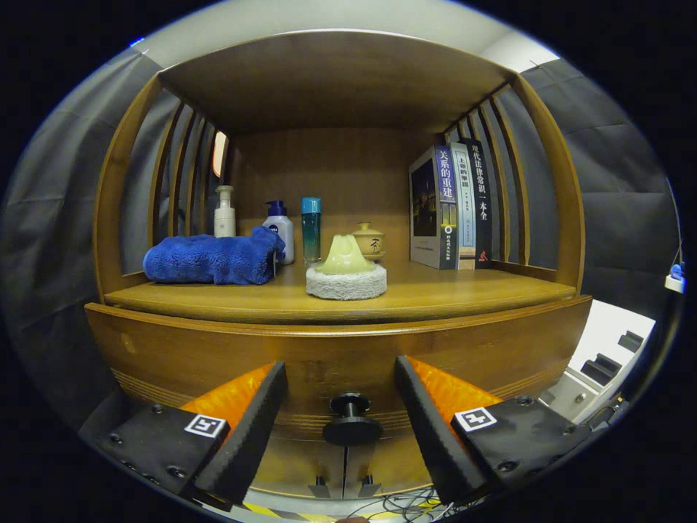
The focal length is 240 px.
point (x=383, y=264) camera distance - 446 millimeters
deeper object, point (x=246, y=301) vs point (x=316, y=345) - point (x=246, y=301)
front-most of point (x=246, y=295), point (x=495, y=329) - point (x=495, y=329)
